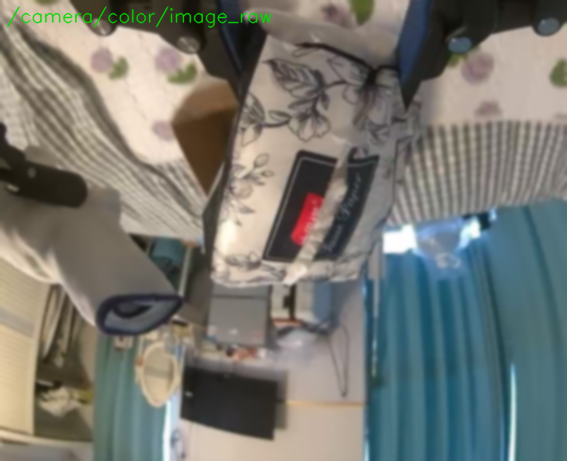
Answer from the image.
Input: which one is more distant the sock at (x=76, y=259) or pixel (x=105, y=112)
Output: Pixel (x=105, y=112).
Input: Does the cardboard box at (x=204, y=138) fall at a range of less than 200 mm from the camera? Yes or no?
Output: No.
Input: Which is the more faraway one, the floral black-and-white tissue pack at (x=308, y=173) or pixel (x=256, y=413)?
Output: Pixel (x=256, y=413).
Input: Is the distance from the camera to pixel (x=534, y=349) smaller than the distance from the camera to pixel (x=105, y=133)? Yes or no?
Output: No.
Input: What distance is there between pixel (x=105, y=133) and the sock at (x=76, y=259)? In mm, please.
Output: Approx. 428 mm.
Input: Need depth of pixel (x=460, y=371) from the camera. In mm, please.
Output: Approx. 1659 mm.
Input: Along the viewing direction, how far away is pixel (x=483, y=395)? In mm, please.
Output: Approx. 1512 mm.
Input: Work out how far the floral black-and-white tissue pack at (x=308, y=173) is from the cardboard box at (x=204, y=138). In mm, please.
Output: Approx. 313 mm.
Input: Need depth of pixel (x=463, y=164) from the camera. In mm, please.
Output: Approx. 430 mm.
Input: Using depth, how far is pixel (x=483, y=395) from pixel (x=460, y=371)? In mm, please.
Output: Approx. 251 mm.
